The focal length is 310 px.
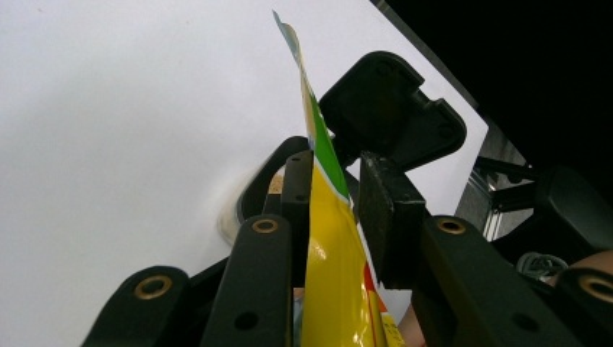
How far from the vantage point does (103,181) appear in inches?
8.89

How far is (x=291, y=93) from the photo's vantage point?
1.039 ft

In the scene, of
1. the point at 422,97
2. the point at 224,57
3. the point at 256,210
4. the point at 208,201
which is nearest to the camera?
the point at 422,97

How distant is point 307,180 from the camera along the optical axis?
9.6 centimetres

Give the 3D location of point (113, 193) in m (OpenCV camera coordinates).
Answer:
(-0.140, 0.014, 0.227)

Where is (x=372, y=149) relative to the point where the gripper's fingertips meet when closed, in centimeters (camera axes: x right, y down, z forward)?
(3.3, -1.8, 9.2)

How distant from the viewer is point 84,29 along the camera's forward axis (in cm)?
24.6

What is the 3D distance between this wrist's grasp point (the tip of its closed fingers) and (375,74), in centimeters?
8.0

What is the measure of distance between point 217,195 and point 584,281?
0.235 m

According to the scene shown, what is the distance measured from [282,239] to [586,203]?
460 mm

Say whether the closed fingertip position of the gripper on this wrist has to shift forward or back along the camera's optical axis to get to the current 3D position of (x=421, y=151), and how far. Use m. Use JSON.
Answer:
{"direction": "forward", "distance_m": 0.073}

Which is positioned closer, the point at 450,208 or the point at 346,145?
the point at 346,145

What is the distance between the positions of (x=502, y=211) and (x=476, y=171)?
0.711 feet

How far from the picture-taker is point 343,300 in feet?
0.240

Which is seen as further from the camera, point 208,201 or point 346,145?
point 208,201

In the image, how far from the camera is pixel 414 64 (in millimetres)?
408

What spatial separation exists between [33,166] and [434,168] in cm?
37.4

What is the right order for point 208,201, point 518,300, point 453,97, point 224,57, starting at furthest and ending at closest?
1. point 453,97
2. point 224,57
3. point 208,201
4. point 518,300

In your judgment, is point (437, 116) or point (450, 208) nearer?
point (437, 116)

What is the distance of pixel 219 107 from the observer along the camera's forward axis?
0.279 m

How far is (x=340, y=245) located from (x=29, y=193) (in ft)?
0.748

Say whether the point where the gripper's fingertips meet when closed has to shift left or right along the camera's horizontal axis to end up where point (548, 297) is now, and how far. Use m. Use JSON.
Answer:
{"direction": "right", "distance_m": 0.042}

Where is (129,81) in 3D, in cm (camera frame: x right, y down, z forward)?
(-14.3, -7.4, 25.1)

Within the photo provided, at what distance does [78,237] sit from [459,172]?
39.1 centimetres

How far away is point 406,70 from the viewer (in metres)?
0.155

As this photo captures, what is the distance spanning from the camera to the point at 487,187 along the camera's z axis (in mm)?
1449

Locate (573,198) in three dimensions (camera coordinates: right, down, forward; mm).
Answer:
(315, 30, 368)
